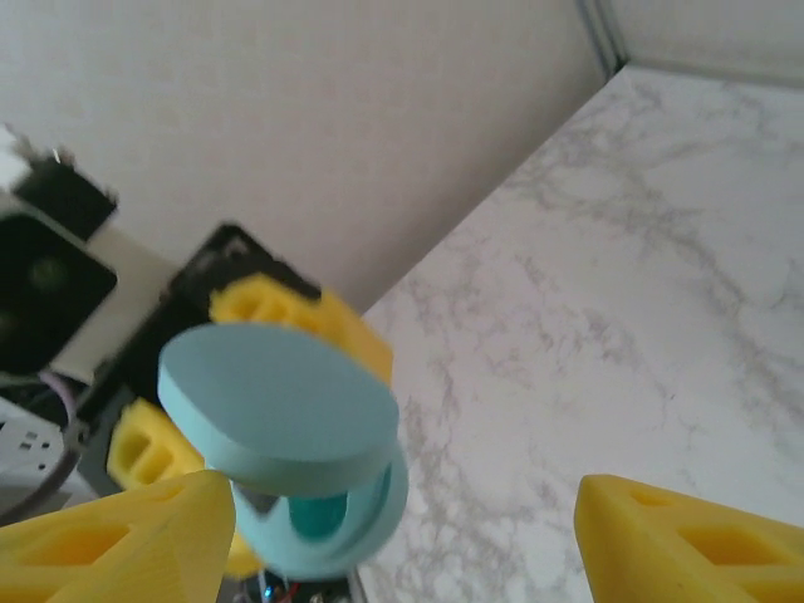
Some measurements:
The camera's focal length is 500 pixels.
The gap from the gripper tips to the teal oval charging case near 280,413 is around 2.8 cm.
